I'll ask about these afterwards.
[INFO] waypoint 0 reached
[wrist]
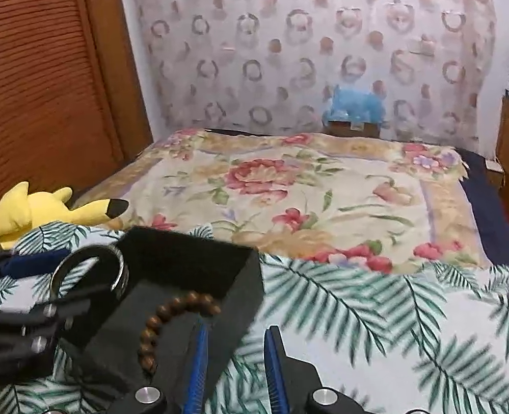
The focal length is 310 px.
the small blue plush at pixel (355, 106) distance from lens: 180.2cm
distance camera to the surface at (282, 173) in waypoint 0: 111.0cm
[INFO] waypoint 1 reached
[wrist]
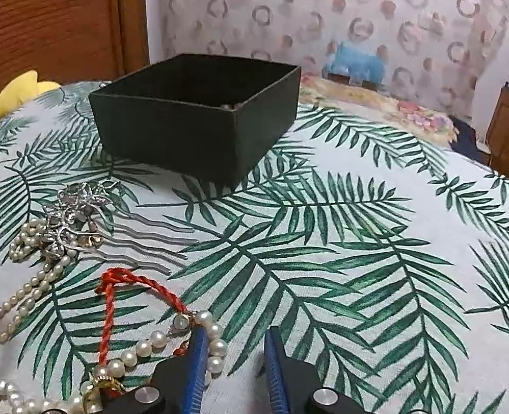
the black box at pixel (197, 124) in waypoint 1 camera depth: 18.7cm
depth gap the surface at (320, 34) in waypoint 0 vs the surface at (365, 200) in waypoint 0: 79.1cm
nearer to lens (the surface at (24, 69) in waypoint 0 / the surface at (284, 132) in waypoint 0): The surface at (24, 69) in waypoint 0
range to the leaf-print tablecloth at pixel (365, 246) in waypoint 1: 17.5cm
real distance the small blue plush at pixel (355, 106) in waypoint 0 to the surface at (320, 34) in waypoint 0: 49.7cm
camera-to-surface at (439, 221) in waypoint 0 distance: 78.5cm
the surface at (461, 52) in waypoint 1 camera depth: 147.1cm
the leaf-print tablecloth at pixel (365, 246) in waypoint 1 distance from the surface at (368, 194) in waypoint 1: 5.3cm
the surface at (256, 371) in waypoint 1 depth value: 11.8cm
